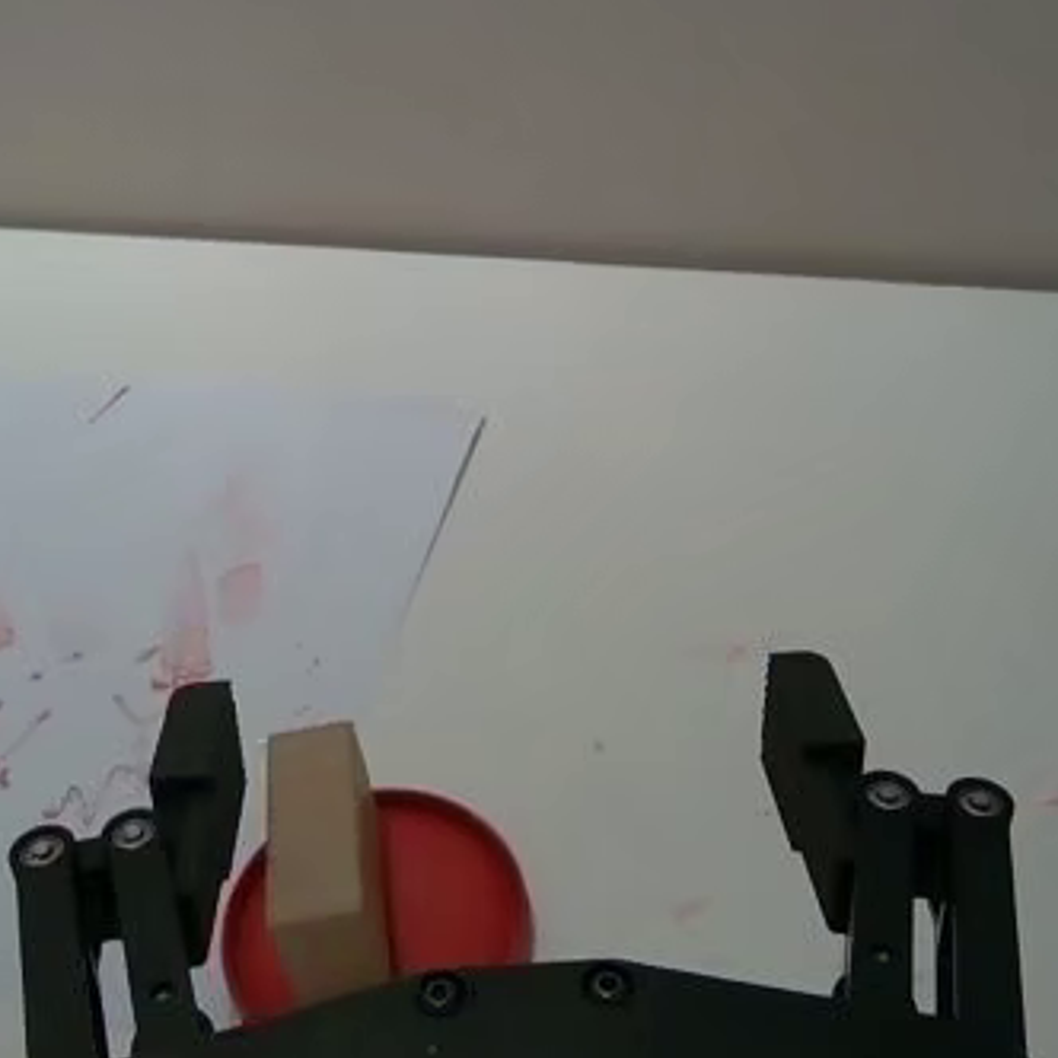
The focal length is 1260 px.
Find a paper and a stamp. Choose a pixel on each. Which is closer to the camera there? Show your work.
Paper: pixel (23, 575), depth: about 37.4 cm
Stamp: pixel (323, 852), depth: about 23.6 cm
Depths: 23.6 < 37.4
Closer: stamp
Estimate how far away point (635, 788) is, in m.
0.299
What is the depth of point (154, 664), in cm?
34.2
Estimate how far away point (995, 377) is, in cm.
40.9
